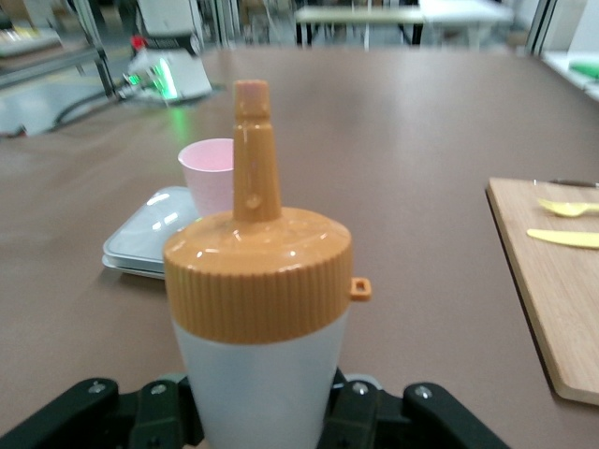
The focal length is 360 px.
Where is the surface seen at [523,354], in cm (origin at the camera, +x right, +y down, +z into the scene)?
(19.2, 11.1, 31.1)

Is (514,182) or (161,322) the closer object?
(161,322)

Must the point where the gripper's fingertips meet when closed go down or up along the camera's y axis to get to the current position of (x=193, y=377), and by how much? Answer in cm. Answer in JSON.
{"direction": "up", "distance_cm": 1.9}

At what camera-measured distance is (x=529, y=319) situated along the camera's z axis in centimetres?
34.3

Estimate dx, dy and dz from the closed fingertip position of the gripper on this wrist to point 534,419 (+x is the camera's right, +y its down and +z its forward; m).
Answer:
(0.185, 0.085, 0.104)

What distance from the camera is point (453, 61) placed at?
1189 millimetres

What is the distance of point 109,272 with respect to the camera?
402 millimetres

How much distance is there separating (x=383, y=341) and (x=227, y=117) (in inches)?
24.84

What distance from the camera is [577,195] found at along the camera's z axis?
47.9cm

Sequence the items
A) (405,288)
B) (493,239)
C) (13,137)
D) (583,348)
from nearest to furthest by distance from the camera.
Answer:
(583,348) < (405,288) < (493,239) < (13,137)

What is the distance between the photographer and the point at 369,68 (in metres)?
1.129

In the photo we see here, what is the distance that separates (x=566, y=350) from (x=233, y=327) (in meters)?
0.329

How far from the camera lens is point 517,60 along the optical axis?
1.195 meters

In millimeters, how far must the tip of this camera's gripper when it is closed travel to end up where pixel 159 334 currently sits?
213

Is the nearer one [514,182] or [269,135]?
[269,135]

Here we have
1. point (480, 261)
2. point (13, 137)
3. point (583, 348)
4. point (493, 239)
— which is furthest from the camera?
point (13, 137)

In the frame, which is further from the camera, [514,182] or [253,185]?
[514,182]

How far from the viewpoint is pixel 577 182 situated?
0.530 meters

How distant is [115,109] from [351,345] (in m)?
0.813

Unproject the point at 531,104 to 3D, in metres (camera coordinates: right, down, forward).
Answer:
(0.534, -0.284, 0.836)

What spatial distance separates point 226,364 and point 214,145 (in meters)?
0.335

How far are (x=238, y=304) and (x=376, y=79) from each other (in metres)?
1.067

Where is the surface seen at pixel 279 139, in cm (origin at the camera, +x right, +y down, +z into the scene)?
(-4.3, -16.5, 69.3)

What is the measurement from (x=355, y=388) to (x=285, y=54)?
138.4 cm

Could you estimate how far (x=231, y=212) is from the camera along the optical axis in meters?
0.100

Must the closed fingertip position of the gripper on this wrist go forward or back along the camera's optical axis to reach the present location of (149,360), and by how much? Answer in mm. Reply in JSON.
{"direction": "forward", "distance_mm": 149}

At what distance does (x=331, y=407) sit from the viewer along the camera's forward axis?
11.2cm
